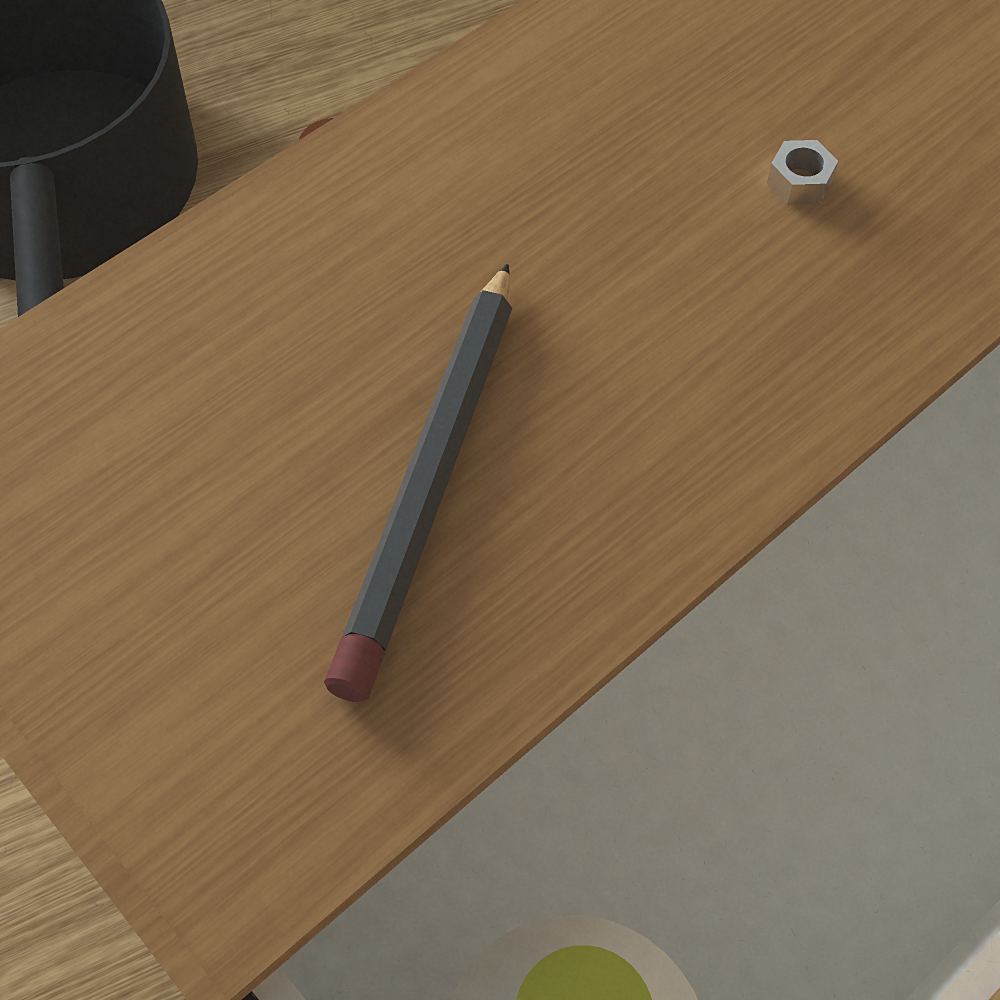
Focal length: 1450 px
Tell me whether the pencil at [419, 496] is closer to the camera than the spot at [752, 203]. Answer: Yes.
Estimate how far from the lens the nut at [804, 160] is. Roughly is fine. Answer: 40 cm.
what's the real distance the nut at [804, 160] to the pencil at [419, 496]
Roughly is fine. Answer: 15 cm.
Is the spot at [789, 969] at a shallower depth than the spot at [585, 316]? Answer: No.
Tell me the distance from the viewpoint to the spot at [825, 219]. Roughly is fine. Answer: 40 cm.
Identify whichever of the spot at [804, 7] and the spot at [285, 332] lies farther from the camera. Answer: The spot at [804, 7].
